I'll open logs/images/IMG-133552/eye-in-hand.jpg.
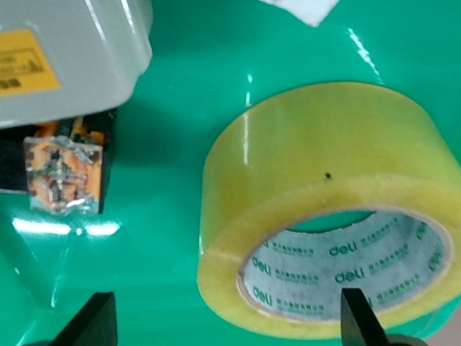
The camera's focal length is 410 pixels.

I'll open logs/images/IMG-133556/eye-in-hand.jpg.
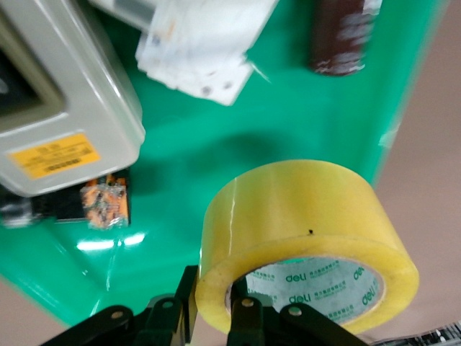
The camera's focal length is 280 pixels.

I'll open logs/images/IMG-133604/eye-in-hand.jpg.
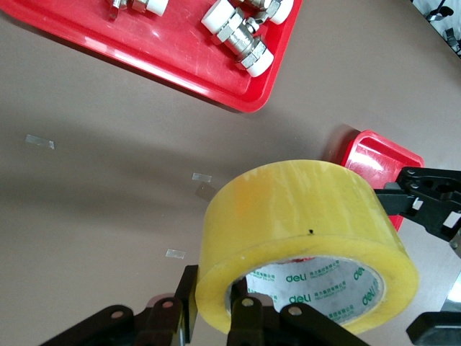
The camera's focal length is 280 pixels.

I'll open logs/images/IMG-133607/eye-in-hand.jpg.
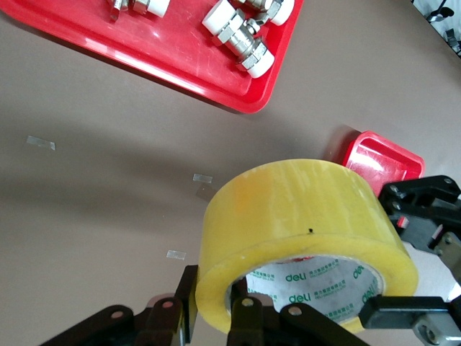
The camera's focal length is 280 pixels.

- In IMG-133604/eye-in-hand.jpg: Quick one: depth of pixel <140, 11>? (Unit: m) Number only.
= 0.323
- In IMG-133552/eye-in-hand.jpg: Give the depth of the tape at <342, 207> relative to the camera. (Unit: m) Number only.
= 0.134
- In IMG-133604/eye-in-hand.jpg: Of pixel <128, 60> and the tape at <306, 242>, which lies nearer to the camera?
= tape at <306, 242>
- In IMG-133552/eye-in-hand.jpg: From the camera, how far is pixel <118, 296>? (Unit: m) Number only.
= 0.265
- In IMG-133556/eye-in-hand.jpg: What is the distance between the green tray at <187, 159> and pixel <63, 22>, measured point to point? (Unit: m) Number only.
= 0.108
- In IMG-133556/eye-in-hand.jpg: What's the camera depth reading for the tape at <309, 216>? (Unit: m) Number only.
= 0.111
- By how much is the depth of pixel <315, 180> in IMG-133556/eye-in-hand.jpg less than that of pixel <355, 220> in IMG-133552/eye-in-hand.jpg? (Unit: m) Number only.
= 0.084
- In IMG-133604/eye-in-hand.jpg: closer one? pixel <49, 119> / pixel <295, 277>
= pixel <295, 277>
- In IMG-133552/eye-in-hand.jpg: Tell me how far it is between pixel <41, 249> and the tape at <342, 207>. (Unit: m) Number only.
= 0.169
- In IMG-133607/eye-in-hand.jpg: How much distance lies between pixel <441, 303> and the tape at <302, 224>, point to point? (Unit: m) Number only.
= 0.132
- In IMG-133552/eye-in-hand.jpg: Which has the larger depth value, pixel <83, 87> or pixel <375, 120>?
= pixel <375, 120>
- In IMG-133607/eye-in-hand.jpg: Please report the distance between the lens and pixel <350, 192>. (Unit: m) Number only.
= 0.127
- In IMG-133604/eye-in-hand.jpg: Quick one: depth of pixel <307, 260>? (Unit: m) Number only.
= 0.194
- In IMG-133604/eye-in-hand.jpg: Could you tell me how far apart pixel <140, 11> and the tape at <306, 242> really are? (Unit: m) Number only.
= 0.335
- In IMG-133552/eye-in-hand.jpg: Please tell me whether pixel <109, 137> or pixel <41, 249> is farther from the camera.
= pixel <41, 249>
